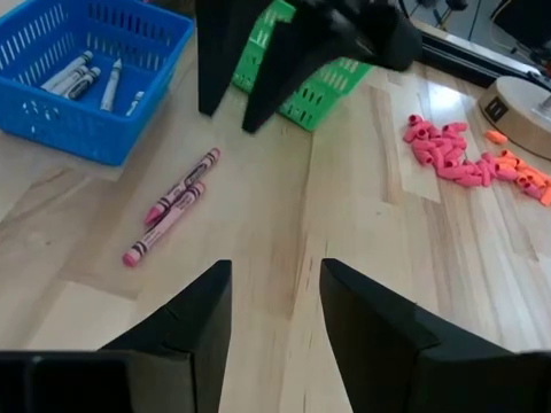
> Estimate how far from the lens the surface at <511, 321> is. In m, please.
0.298 meters
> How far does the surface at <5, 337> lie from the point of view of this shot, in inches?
6.8 inches
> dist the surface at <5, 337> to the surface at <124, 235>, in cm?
8.3 centimeters
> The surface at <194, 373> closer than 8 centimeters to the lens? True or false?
True
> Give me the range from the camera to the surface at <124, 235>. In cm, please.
23.0 centimeters
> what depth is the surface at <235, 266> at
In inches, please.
9.6 inches
